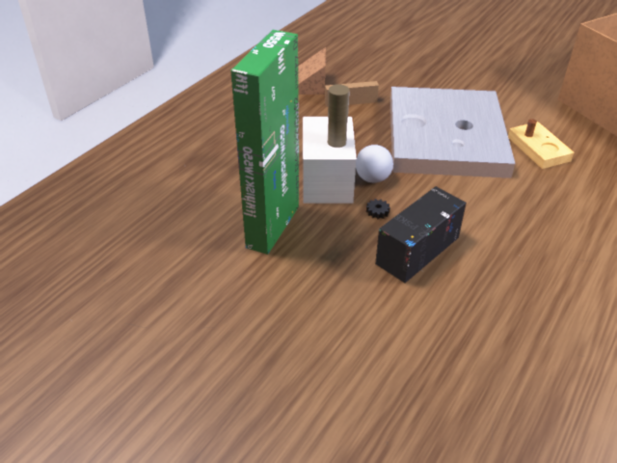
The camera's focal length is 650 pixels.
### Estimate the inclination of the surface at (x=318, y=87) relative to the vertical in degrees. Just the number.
0

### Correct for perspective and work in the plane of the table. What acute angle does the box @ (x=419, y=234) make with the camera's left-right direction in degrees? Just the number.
46

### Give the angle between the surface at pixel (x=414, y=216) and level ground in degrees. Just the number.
0

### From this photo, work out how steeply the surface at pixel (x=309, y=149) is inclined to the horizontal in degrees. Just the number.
0

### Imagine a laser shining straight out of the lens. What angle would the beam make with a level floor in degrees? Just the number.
42

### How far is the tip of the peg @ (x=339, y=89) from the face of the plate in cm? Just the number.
6

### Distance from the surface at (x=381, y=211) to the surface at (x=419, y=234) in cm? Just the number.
9

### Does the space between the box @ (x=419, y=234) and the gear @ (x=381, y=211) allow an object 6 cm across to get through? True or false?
False

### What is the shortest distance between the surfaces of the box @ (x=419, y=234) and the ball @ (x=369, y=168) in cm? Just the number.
7

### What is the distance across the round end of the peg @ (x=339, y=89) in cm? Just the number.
2

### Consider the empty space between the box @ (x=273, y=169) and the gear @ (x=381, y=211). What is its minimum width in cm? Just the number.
7

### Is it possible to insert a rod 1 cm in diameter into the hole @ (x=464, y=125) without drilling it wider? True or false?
True

